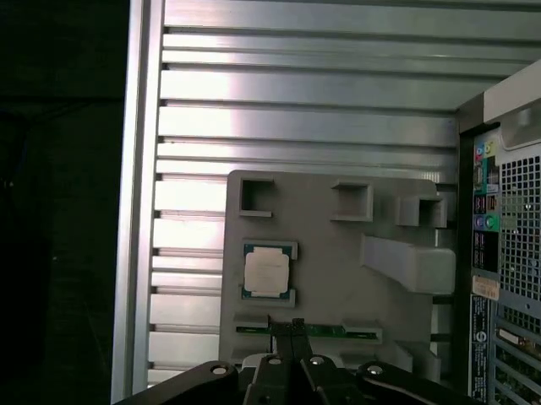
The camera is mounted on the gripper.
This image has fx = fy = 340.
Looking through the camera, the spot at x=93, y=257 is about 1.192 meters away.
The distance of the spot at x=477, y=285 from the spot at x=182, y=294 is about 0.297 meters.
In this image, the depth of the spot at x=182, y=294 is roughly 0.353 meters.
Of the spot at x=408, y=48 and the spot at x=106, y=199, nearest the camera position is the spot at x=408, y=48.
